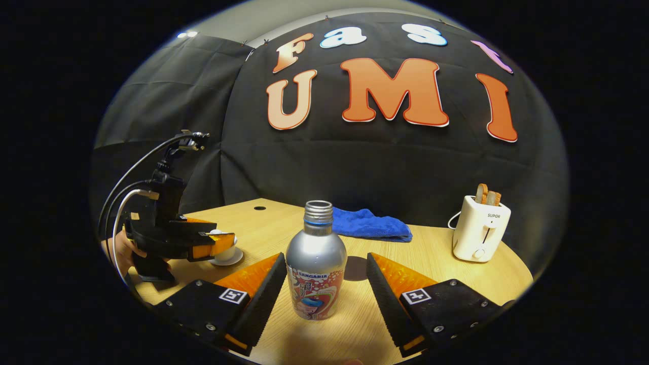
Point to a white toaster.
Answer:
(480, 230)

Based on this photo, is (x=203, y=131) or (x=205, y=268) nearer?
(x=205, y=268)

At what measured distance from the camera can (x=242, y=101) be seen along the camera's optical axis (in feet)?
2.22

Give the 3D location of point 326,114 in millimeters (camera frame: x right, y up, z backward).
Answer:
(3, 280, -510)

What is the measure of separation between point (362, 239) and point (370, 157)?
278mm

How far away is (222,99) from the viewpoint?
2.212 ft

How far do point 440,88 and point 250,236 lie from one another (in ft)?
2.44

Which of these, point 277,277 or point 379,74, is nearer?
point 277,277

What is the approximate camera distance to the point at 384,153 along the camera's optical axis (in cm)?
46.2

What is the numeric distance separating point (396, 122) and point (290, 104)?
41.4 cm

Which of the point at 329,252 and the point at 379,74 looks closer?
the point at 329,252

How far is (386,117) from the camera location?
425mm

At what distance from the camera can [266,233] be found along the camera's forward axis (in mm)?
407

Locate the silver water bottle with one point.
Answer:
[316, 268]

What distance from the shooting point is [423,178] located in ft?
1.40

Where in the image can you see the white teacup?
(224, 252)

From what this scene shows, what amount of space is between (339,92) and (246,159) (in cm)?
53.8

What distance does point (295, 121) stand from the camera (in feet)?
1.86

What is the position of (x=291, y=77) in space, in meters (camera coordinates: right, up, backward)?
(-0.147, 0.534, -0.544)

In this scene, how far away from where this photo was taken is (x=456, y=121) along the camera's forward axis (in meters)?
0.32
